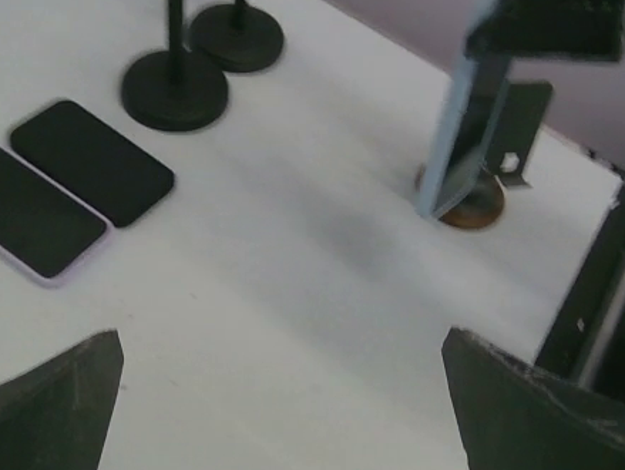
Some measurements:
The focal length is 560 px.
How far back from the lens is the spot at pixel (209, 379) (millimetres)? 416 mm
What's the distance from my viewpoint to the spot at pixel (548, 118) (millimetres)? 723 mm
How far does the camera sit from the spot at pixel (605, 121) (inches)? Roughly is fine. 27 in
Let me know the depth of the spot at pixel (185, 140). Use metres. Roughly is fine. 0.55 m
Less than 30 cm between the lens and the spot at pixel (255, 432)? no
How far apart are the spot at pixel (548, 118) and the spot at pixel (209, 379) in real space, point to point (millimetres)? 549 mm
